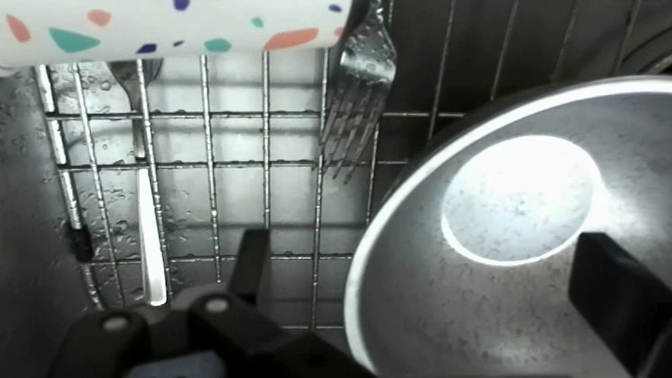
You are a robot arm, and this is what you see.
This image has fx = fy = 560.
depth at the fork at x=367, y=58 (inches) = 10.0
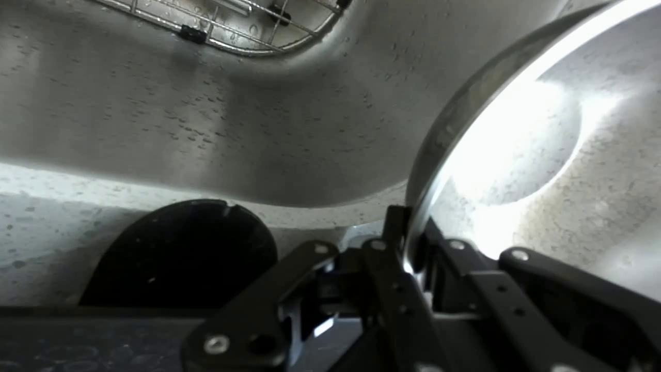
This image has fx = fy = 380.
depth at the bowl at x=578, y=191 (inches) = 8.4
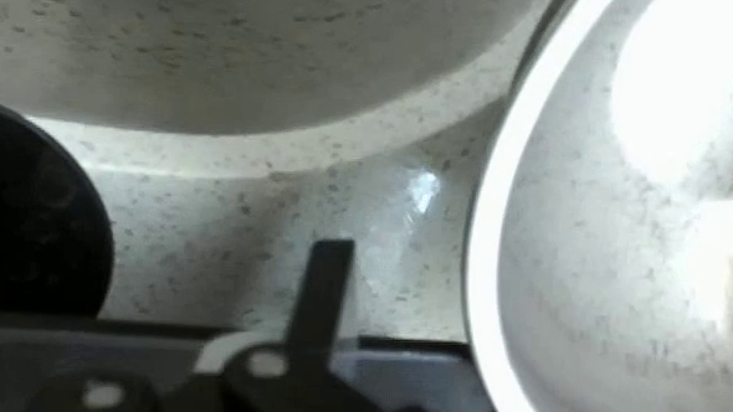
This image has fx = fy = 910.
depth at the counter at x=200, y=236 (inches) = 9.1
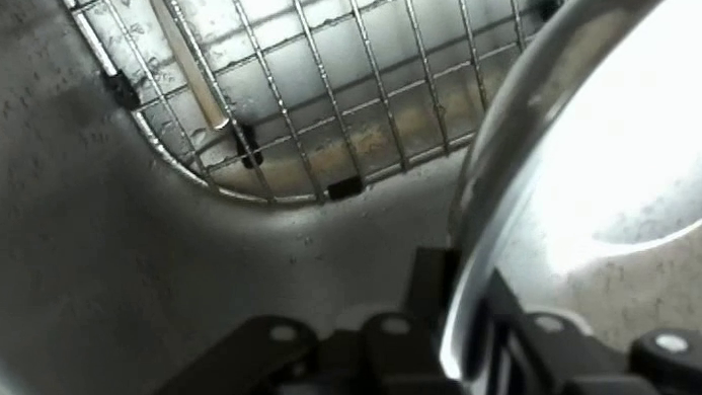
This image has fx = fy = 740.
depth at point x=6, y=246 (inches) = 9.3
